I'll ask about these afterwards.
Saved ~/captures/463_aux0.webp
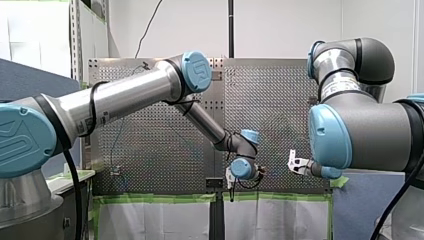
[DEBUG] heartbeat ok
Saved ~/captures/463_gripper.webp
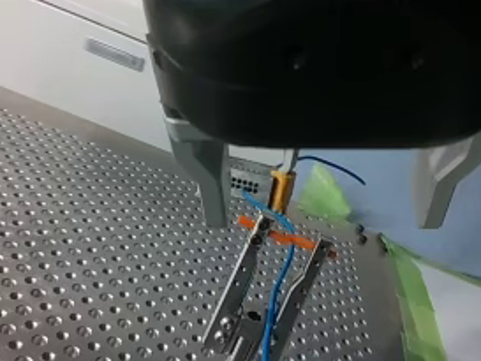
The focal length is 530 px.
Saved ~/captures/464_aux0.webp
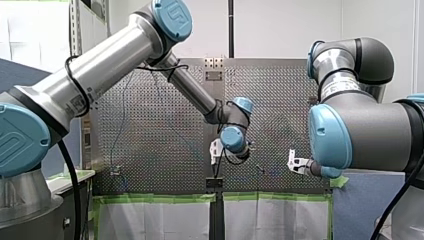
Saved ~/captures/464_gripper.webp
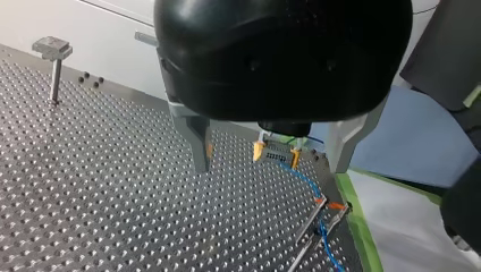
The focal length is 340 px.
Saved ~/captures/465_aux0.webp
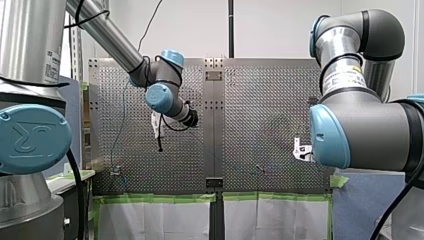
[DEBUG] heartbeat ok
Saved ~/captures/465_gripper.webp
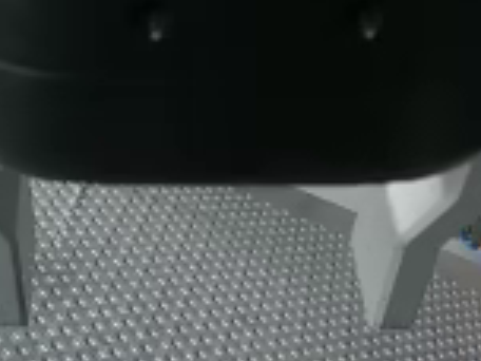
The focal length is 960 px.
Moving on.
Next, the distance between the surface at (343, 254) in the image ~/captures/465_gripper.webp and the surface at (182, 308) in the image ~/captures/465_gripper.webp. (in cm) ~23.5 centimeters
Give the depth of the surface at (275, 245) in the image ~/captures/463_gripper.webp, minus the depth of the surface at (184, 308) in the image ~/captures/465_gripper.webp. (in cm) -21.3 centimeters
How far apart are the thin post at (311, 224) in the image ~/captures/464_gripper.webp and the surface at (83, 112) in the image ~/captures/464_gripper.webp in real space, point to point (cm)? ~45.3 centimeters
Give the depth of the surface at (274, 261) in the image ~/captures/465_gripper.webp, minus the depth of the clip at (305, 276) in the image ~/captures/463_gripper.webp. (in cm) 68.7 centimeters
